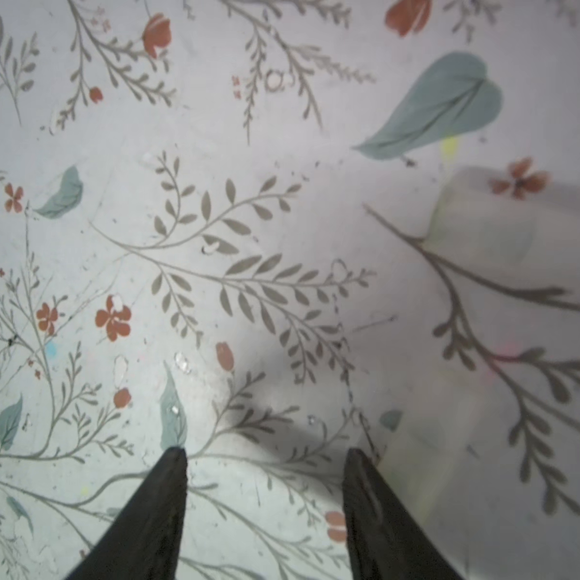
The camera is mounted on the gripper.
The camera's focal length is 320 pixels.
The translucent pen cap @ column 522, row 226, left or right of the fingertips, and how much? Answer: 6.3 cm right
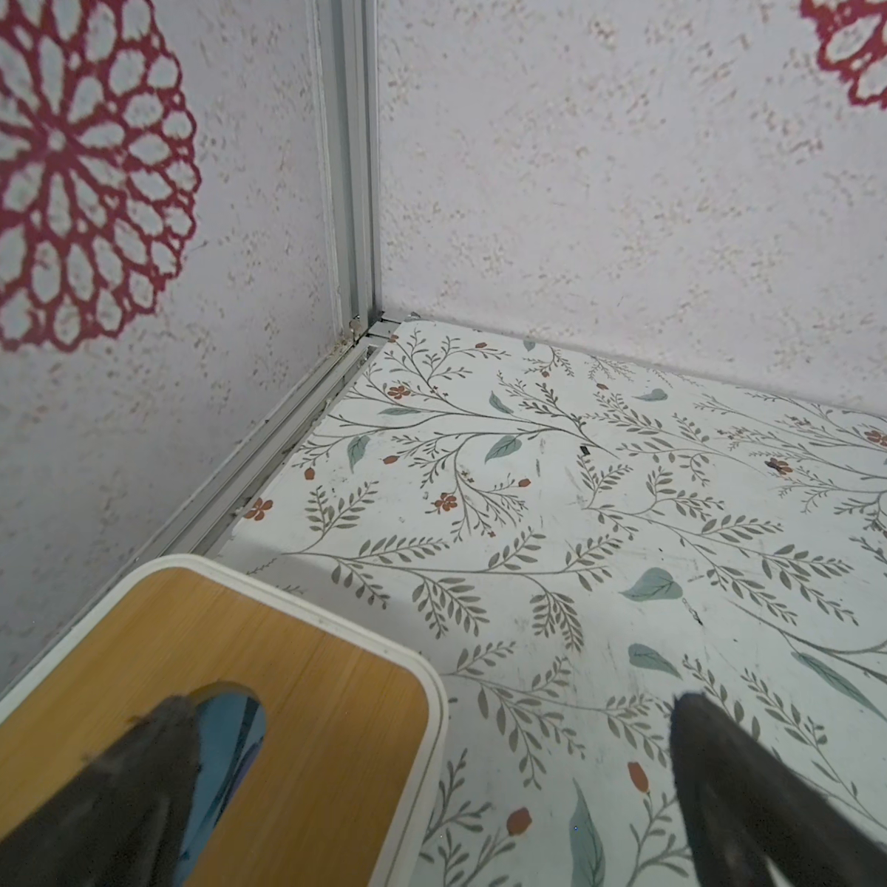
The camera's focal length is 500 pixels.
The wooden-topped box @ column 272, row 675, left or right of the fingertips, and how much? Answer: 5.1 cm left
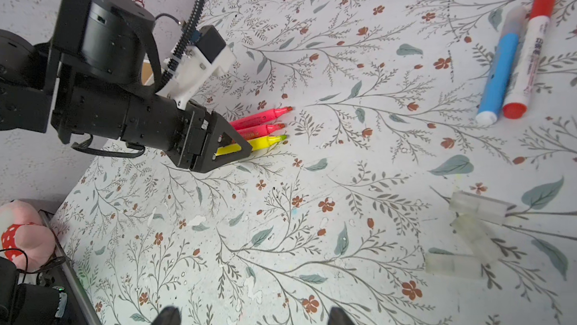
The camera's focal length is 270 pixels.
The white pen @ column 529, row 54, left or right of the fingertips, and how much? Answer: 26.0 cm right
